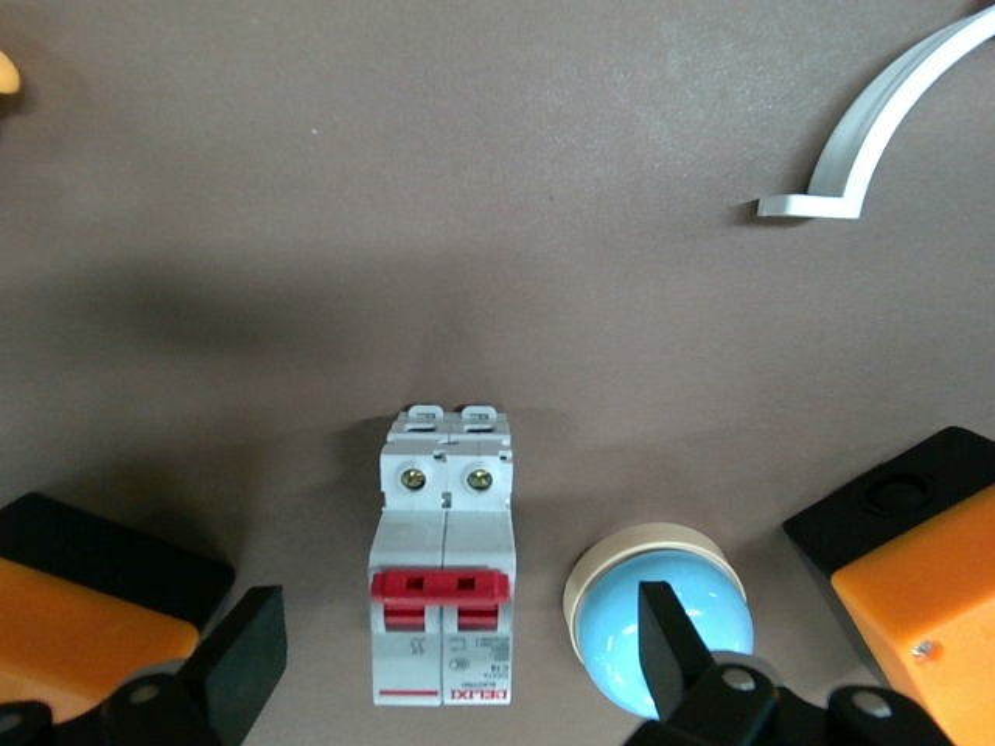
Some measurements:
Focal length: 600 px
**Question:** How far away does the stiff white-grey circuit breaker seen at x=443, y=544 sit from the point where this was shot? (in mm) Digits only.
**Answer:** 148

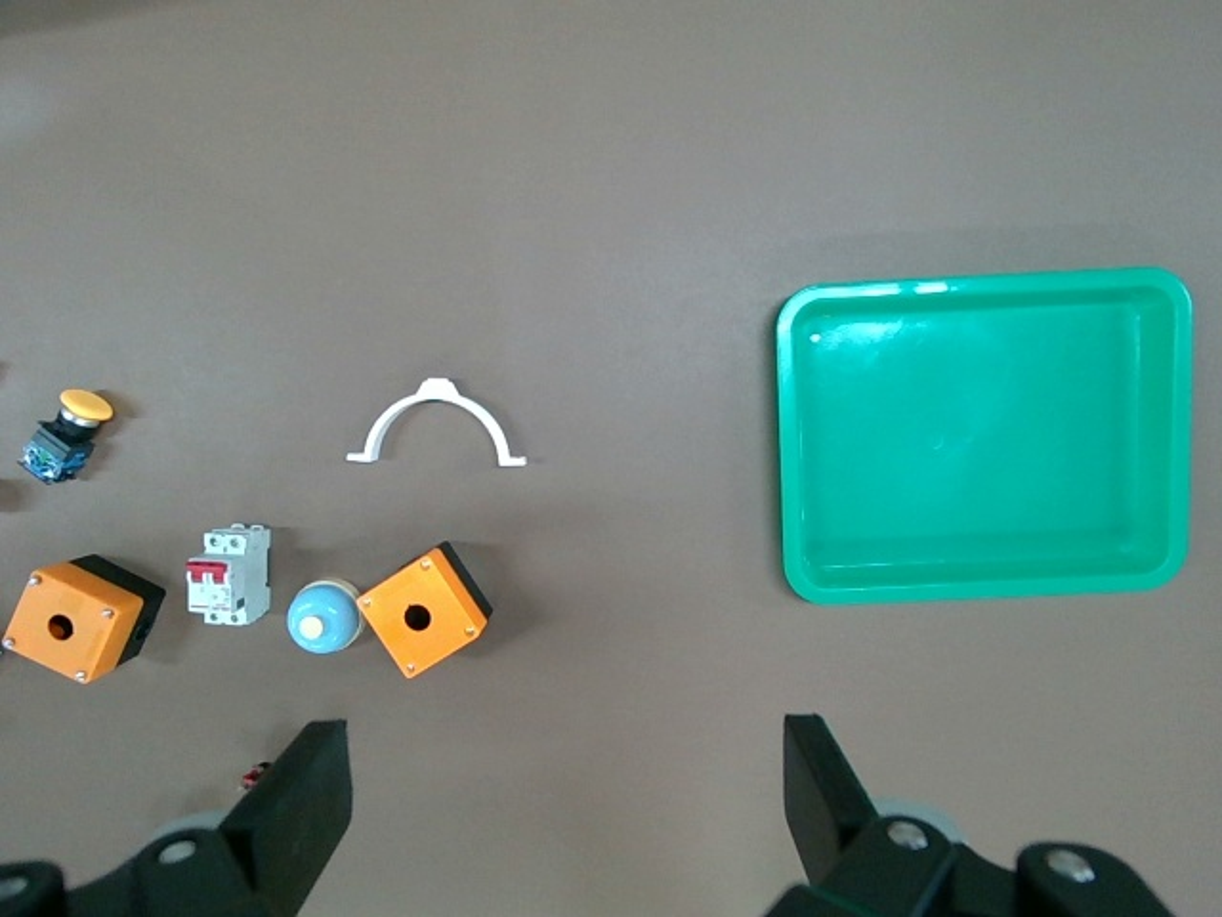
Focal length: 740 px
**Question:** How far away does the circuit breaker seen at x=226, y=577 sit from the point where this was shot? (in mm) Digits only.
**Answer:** 588

